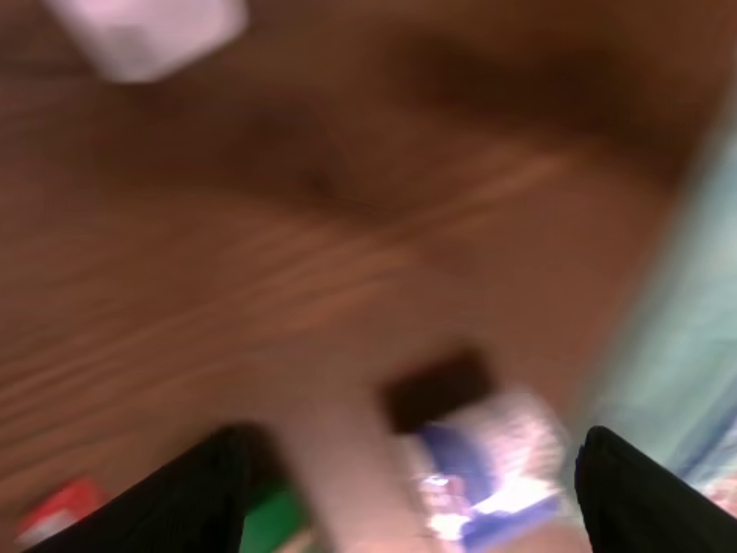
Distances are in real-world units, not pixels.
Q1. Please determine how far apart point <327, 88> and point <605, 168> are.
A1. About 221 mm.

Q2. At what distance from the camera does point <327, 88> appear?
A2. About 359 mm.

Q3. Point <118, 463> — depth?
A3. About 307 mm.

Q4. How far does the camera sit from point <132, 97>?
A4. About 341 mm.

